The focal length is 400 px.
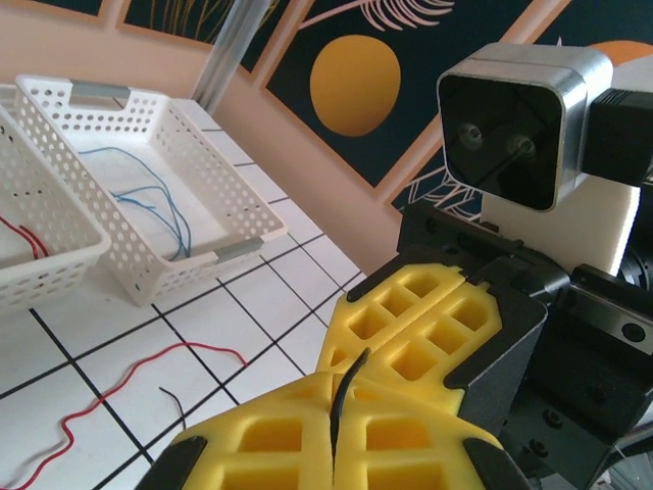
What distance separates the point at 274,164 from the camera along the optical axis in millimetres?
850

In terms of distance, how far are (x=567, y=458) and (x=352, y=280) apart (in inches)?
22.72

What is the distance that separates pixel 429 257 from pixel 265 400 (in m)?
0.085

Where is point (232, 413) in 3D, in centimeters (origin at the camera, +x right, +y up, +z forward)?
(-1.7, -3.0, 7.2)

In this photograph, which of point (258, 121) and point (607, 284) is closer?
point (607, 284)

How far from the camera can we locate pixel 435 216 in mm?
163

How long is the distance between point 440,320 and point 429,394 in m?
0.024

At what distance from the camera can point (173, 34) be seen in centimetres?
70.4

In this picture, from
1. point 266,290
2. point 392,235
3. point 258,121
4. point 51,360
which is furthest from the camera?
point 258,121

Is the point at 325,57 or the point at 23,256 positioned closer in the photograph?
the point at 23,256

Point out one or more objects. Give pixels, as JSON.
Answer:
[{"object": "red cable", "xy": [153, 357]}, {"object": "short black cable", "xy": [176, 399]}]

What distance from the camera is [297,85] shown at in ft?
2.582

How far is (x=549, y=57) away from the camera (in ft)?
0.354

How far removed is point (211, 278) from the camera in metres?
0.508

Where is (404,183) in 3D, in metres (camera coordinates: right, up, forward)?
(0.148, 0.118, 0.747)

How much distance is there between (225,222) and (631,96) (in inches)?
21.44

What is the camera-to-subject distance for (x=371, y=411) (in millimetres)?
73

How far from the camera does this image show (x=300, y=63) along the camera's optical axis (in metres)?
0.774
